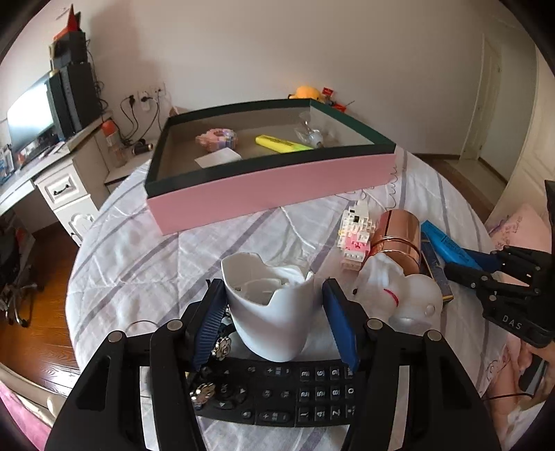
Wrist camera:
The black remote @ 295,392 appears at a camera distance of nine centimetres.
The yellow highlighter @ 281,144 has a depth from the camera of twenty-eight centimetres.
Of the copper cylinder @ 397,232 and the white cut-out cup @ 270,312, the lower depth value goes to the white cut-out cup.
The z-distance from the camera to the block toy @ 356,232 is fifteen centimetres.
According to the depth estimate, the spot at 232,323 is twelve centimetres from the camera.
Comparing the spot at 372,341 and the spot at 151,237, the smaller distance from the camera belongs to the spot at 372,341.
